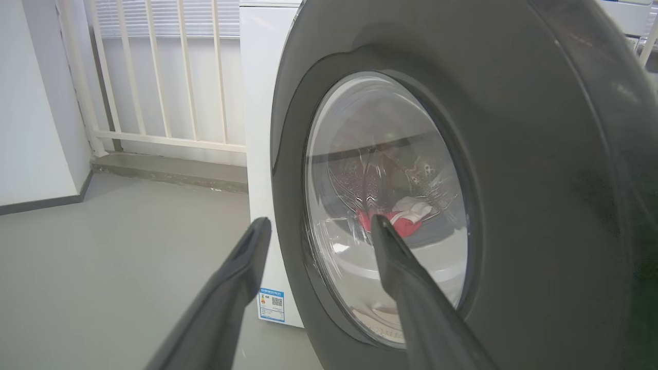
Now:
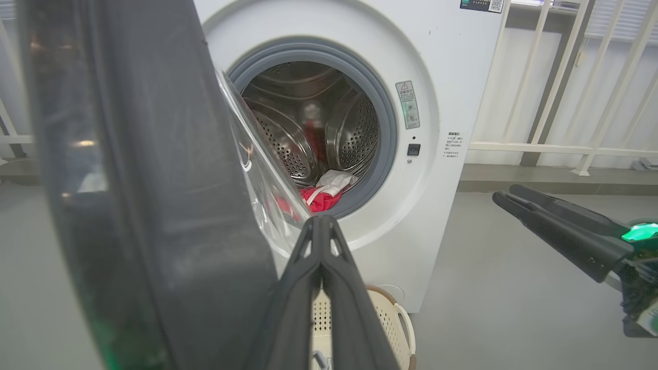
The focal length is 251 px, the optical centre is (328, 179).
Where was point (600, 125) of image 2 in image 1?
out of view
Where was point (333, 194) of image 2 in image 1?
[415, 221]
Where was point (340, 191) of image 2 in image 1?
[422, 219]
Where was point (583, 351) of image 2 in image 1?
out of view
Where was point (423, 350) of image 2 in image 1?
out of view
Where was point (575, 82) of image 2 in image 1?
out of view
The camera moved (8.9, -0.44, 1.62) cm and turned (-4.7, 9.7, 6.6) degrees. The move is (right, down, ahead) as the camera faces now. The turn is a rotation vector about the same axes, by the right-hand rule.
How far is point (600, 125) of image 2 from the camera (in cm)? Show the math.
Match in image 1: out of view, so can't triangulate
Depth by eye ≈ 128.2 cm
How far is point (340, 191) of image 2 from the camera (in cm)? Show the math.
Match in image 1: (422, 219)
Lens distortion: small
Corrected for the turn = (422, 219) rotated by (4.7, -9.7, -6.6) degrees = (378, 189)
Shift in x = 378 − 340 = 38 px
Pixels from centre = 378 − 328 = 50 px
Depth = (focal length × move right − pixels from centre × move ahead) ÷ shift = (251 × 8.9 − 50 × 1.62) ÷ 38 = (2233.9 − 81) ÷ 38 = 2152.9 ÷ 38 = 56.7 cm
